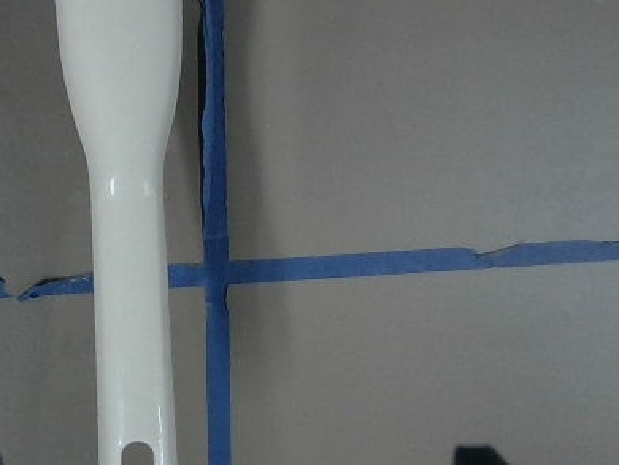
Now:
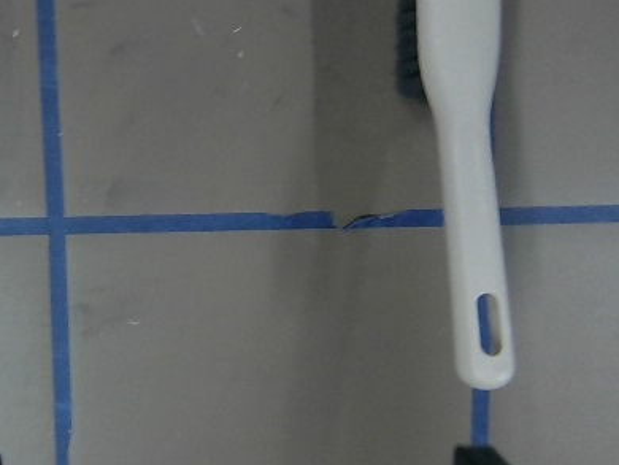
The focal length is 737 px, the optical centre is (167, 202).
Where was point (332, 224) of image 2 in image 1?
[3, 292]
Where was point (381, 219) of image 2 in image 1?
[72, 283]
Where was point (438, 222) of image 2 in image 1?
hidden
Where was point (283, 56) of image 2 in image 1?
out of view
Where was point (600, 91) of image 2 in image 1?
[373, 96]
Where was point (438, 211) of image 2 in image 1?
hidden
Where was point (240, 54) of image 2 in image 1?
out of view
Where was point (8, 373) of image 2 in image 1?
out of view
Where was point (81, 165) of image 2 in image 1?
out of view
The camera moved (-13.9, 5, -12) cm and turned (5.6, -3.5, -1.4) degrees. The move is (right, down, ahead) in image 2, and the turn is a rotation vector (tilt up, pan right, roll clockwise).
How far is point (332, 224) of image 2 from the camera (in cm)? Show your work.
In image 1: (3, 292)
Lens distortion: small
With the camera's turn undone = (3, 292) rotated by (-5.6, 3.5, 1.4) degrees = (44, 361)
Shift in x = 44 - 332 = -288 px
Pixels from centre = 44 - 167 = -123 px
Depth = (focal length * move right - pixels from centre * move ahead) / shift = (737 * (-13.9) - (-123) * (-12)) / (-288) = (-10244.3 - 1476) / (-288) = -11720.3 / (-288) = 40.7 cm
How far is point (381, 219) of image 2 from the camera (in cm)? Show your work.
In image 1: (72, 283)
Lens distortion: small
With the camera's turn undone = (72, 283) rotated by (-5.6, 3.5, 1.4) degrees = (114, 354)
Shift in x = 114 - 381 = -267 px
Pixels from centre = 114 - 167 = -53 px
Depth = (focal length * move right - pixels from centre * move ahead) / shift = (737 * (-13.9) - (-53) * (-12)) / (-267) = (-10244.3 - 636) / (-267) = -10880.3 / (-267) = 40.8 cm
